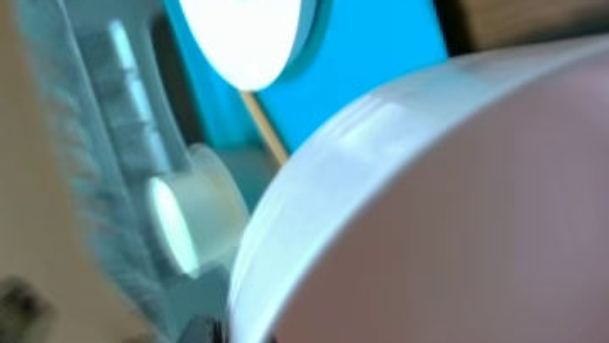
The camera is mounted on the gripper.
What's the range from the camera to the surface at (12, 276) (metres)? Answer: It's about 0.945 m away.
The surface at (198, 174) and the surface at (110, 32): which one is nearer to the camera? Answer: I'd say the surface at (198, 174).
I'd like the distance from the camera to the surface at (334, 68). Report lengths in metres. Answer: The camera is 0.329 m from the surface at (334, 68).
What depth would a depth sensor at the camera report for the surface at (107, 56) (metres)? Answer: It's 0.484 m away.
Find the distance between the surface at (198, 27) and the camera. Report lengths in metres. Answer: Roughly 0.417 m from the viewpoint.
Could you estimate how far the surface at (210, 70) is from the camera (metres)? Answer: Estimated at 0.464 m.
